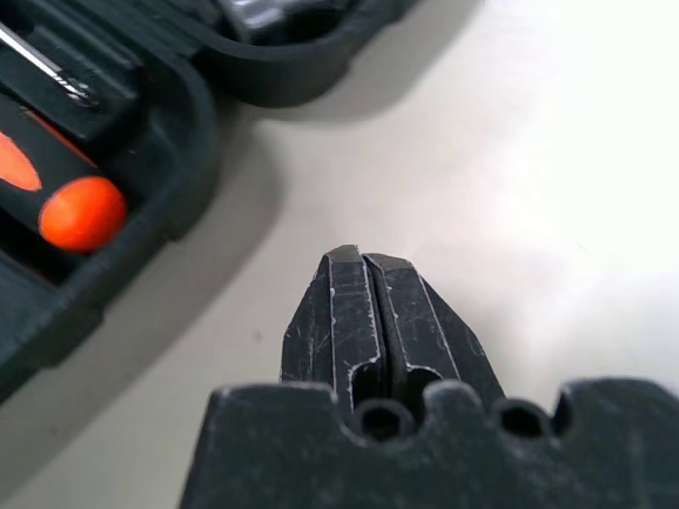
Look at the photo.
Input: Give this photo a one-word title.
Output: Toolbox
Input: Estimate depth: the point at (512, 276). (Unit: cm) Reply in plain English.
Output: It's roughly 12.6 centimeters from the lens.
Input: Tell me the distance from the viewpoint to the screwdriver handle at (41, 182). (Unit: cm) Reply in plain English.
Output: 11.6 centimeters.
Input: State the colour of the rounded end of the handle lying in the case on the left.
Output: The rounded end is bright orange.
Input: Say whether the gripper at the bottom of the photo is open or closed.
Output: Closed, or very nearly so
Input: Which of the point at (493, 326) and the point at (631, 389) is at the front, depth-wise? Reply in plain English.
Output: That's the point at (631, 389).
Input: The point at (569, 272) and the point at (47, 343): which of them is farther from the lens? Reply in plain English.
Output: The farther one is the point at (569, 272).
